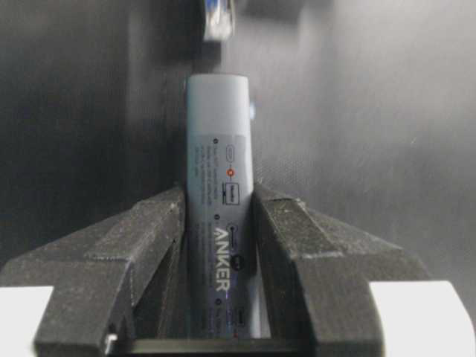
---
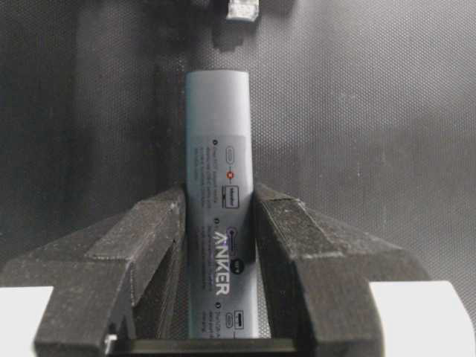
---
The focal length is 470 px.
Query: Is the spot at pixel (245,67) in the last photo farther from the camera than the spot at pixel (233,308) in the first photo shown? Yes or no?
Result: Yes
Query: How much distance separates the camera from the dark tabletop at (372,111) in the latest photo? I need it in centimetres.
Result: 18.2 centimetres
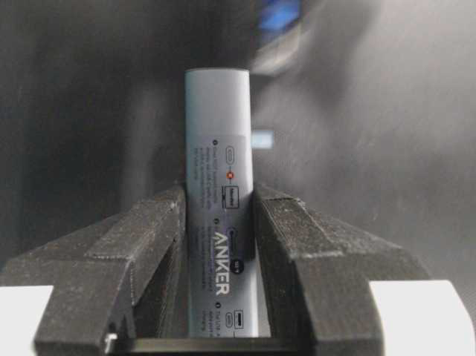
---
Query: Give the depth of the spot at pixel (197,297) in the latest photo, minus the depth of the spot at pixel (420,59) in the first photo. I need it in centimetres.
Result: -5.4 centimetres
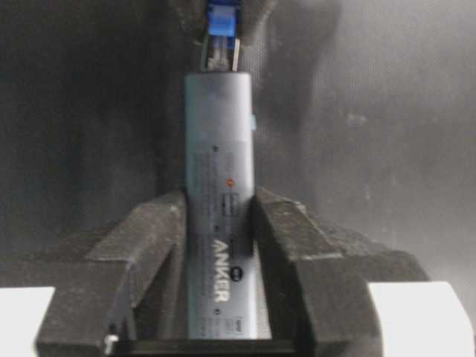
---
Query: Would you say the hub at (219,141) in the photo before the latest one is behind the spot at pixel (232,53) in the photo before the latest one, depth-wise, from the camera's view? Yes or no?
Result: No
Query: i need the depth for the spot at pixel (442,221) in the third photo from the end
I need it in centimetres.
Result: 17.9 centimetres
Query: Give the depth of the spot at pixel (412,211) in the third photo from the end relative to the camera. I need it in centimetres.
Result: 17.9 centimetres
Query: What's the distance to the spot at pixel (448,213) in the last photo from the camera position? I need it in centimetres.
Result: 17.1 centimetres
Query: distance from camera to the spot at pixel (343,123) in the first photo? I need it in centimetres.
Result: 18.6 centimetres
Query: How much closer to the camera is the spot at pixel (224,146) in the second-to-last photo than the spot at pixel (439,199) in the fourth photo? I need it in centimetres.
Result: 2.6 centimetres
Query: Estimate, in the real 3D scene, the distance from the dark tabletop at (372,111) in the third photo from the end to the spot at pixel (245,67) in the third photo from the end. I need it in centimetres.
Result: 5.2 centimetres
